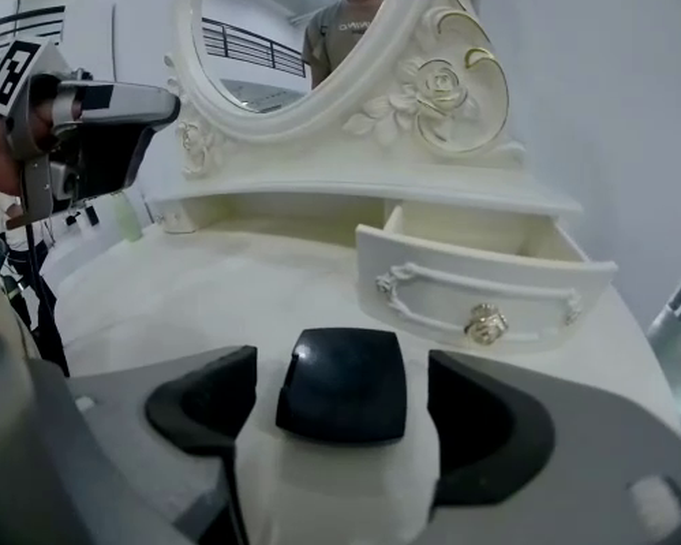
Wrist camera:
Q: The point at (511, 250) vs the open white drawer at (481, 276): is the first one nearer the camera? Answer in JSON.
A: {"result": false}
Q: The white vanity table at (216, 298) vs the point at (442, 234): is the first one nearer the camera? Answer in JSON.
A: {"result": false}
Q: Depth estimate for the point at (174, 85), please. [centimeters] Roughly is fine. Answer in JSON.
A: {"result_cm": 28}
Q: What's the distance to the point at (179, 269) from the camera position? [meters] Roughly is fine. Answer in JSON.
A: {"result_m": 0.27}
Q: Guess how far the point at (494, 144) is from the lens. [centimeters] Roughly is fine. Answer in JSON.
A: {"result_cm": 19}
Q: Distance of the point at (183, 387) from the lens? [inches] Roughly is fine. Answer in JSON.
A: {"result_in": 2}
